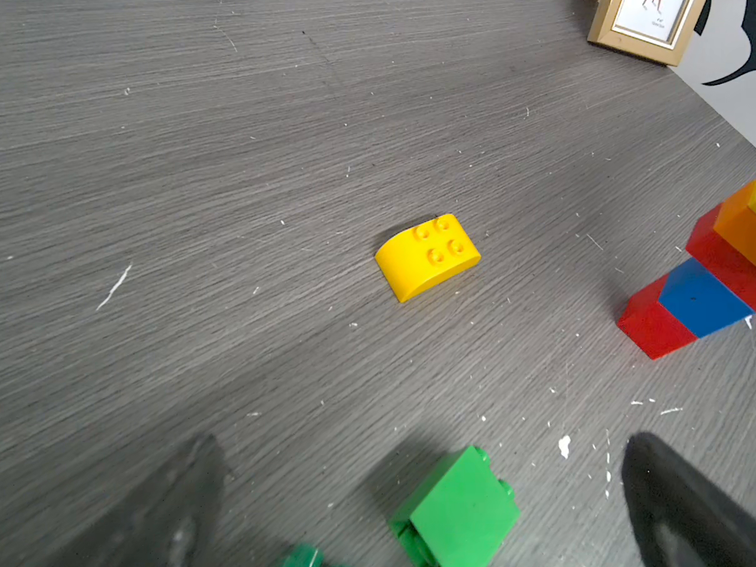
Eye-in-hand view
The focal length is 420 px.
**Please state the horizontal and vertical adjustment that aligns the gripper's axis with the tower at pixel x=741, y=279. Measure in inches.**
Right by 6.7in; down by 1.5in.

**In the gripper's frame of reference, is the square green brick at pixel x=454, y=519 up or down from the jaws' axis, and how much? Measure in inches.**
Down by 3.2in.

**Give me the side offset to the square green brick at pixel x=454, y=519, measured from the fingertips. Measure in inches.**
Right by 0.6in.

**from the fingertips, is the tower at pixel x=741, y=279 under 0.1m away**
Nope.

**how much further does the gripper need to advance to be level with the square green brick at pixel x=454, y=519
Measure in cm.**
3.5cm.

